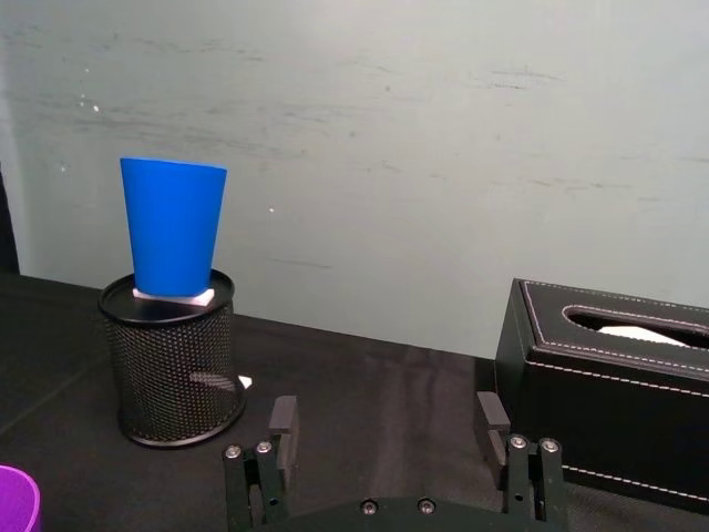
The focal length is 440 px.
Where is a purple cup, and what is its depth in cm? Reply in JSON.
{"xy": [26, 509], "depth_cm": 16.5}
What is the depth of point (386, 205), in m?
0.704
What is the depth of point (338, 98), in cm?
66.3
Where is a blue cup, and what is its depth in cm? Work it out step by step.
Pixel: (173, 198)
Endpoints: (163, 295), (174, 162)
Size in the image = √((174 - 163)² + (295 - 162)²) = 133 px
Real size ≈ 8.0 cm
Depth = focal length × real size / size in the image = 440 × 8.0 / 133 = 26.5 cm
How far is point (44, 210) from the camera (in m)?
0.834
